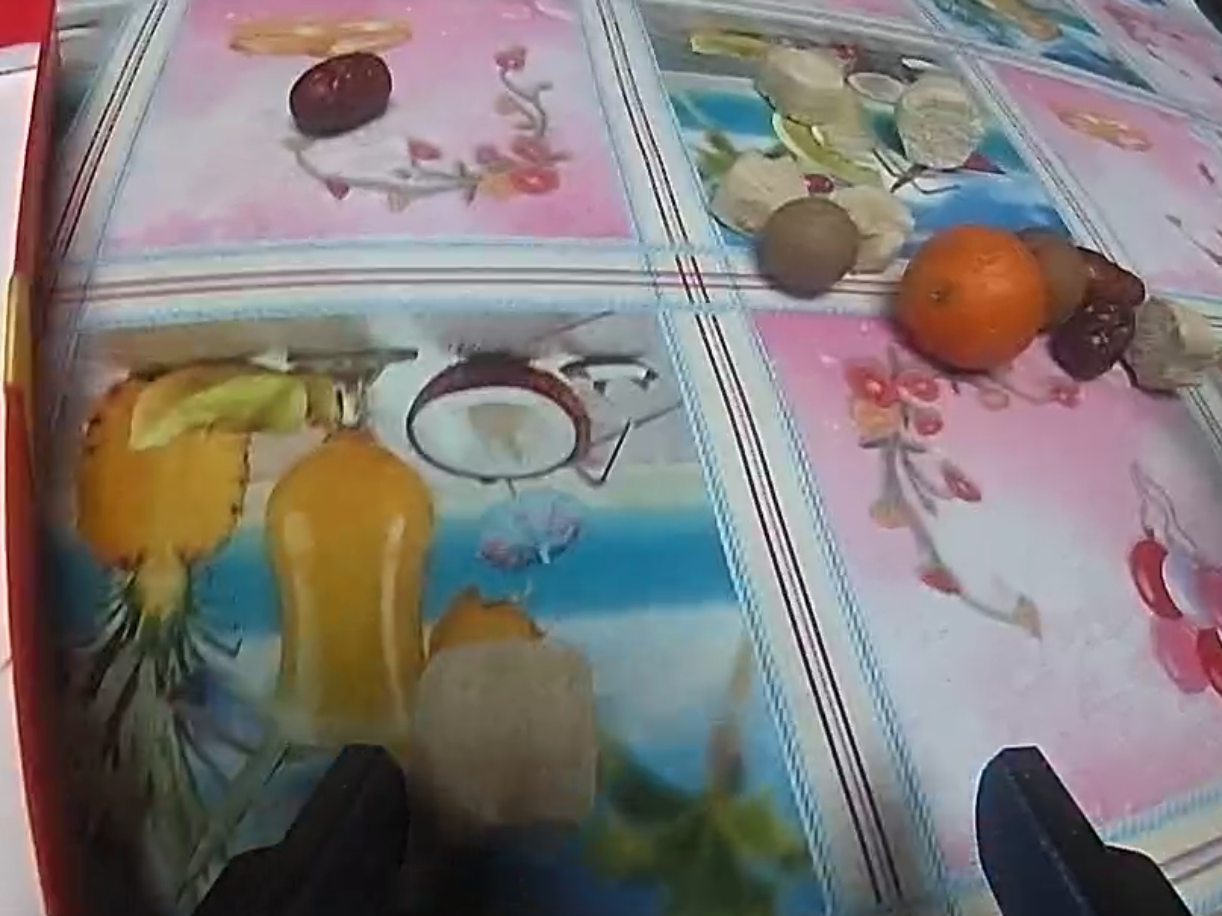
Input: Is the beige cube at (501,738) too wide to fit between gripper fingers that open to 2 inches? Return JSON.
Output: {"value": false}
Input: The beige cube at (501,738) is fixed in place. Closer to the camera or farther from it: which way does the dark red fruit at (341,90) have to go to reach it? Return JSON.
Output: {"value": "closer"}
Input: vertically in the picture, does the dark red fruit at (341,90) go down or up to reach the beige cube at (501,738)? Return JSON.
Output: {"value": "down"}
